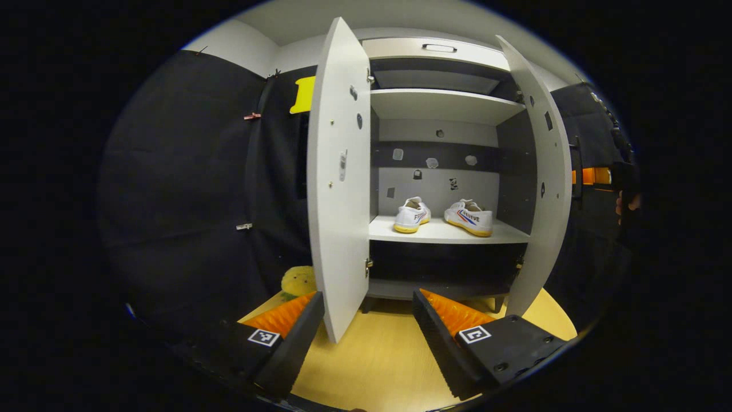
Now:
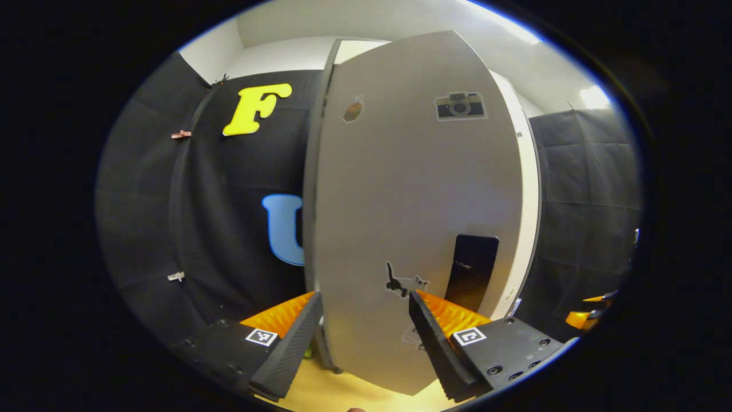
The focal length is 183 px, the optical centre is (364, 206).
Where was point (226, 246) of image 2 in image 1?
[294, 198]
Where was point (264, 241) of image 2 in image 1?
hidden
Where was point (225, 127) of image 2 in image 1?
[291, 108]
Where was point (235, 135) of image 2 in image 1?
[299, 113]
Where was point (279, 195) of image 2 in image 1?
hidden
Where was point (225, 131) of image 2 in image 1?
[291, 111]
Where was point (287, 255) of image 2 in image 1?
hidden
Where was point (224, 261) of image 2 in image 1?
[290, 211]
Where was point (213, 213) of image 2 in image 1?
[284, 172]
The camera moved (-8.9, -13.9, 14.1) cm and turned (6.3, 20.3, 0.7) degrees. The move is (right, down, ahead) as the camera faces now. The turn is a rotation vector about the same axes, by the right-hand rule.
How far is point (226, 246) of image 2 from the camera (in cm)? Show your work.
Match in image 1: (294, 198)
Lens distortion: too large to triangulate
Depth ≈ 57.4 cm
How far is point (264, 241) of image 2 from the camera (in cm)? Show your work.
Match in image 1: hidden, so can't triangulate
Depth ≈ 60.8 cm
